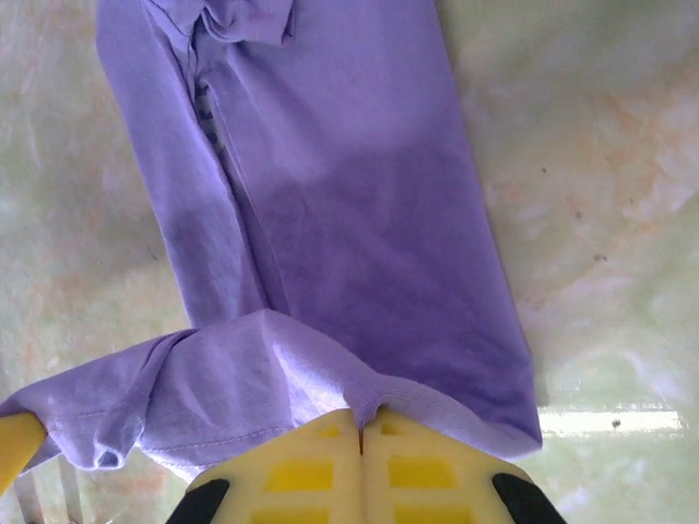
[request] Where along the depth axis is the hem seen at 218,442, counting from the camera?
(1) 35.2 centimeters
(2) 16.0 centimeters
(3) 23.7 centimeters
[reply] (2) 16.0 centimeters
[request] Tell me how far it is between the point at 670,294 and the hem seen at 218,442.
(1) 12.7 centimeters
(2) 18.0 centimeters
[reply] (2) 18.0 centimeters
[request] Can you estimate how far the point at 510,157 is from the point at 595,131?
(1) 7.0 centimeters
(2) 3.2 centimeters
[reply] (2) 3.2 centimeters
